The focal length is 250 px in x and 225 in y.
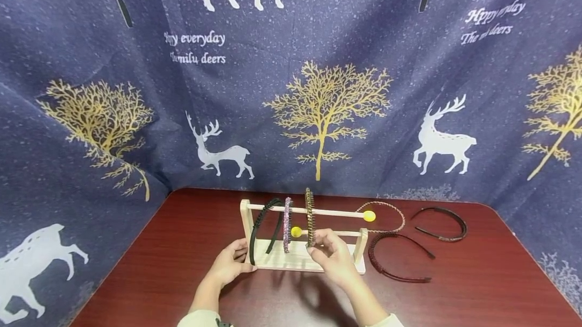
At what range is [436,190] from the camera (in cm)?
74.7

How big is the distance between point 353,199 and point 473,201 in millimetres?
362

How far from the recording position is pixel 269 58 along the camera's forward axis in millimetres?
516

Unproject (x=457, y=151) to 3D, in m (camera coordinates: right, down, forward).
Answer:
(0.445, -0.037, 0.661)

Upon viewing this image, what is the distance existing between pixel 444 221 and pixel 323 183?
35.6 cm

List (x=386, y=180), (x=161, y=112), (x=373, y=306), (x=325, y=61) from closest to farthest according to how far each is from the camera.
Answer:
(x=373, y=306) < (x=325, y=61) < (x=161, y=112) < (x=386, y=180)

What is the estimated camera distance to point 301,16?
47.2cm

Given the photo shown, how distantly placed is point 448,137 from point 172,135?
73.1cm

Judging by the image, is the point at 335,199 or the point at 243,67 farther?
the point at 335,199

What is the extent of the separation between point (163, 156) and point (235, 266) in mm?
411

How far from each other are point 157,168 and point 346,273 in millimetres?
616

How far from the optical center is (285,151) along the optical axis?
695 mm

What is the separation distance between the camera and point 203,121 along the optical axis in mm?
608

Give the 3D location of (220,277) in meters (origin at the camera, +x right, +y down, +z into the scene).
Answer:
(-0.138, 0.248, 0.492)

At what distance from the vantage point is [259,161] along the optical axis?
717mm

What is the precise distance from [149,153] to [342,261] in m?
0.593

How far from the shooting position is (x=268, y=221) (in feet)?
2.228

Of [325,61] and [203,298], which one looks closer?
[203,298]

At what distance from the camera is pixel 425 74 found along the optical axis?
510 mm

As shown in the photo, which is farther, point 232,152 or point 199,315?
point 232,152

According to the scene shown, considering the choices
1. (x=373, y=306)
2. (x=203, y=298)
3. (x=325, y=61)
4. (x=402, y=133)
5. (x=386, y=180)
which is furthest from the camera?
(x=386, y=180)

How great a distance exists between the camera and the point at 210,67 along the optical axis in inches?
20.97

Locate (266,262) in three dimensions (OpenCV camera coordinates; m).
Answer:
(-0.057, 0.257, 0.585)
